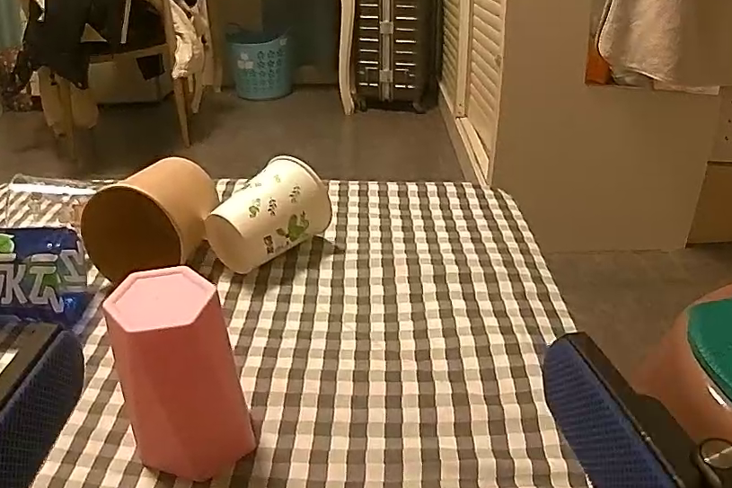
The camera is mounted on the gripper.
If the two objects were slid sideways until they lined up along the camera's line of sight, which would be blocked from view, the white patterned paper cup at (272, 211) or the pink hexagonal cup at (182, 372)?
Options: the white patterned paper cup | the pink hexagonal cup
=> the white patterned paper cup
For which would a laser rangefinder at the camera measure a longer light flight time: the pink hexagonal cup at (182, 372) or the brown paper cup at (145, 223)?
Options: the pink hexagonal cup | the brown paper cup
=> the brown paper cup
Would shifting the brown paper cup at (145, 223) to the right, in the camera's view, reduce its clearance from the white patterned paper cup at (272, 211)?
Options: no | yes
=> yes
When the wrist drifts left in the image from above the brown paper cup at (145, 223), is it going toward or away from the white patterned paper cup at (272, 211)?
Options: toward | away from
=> away from
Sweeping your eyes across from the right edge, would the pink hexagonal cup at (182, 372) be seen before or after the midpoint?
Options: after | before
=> after
